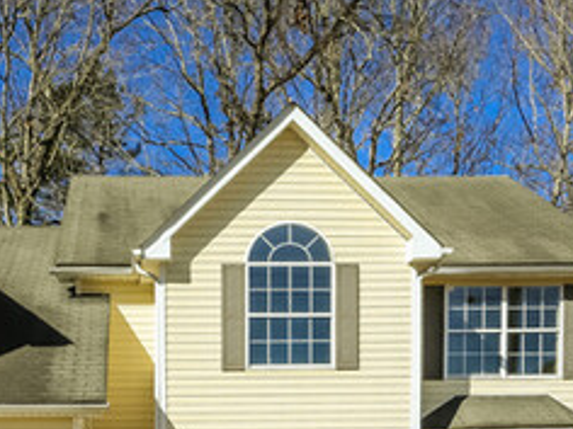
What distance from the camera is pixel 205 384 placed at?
1263cm

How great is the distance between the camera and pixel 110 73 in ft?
80.3

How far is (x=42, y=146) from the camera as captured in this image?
76.2ft

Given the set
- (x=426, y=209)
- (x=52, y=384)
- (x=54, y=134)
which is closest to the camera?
(x=52, y=384)

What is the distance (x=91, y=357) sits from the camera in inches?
466

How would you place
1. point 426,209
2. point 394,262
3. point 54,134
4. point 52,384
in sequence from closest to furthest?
point 52,384 → point 394,262 → point 426,209 → point 54,134

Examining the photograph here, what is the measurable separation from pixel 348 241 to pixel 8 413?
17.8 feet

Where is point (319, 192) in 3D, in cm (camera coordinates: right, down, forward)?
(44, -33, 1302)

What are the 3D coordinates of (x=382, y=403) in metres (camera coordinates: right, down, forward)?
(1.34, 2.74, 13.02)

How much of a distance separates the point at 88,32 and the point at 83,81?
136 centimetres

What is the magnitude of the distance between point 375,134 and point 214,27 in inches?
229

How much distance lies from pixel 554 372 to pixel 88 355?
7.92 meters

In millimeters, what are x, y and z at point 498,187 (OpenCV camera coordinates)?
(4127, -551, 17949)

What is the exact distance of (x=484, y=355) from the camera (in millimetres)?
15066

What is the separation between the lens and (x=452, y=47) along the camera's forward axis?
26885mm

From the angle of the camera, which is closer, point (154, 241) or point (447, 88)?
point (154, 241)

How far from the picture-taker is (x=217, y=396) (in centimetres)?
1263

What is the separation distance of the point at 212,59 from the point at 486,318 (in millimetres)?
14160

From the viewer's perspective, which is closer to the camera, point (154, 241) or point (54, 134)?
point (154, 241)

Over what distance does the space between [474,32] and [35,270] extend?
57.5ft

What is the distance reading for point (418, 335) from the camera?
42.9 ft

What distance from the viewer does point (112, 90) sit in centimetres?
2469

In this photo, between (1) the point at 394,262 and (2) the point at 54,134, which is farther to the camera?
(2) the point at 54,134
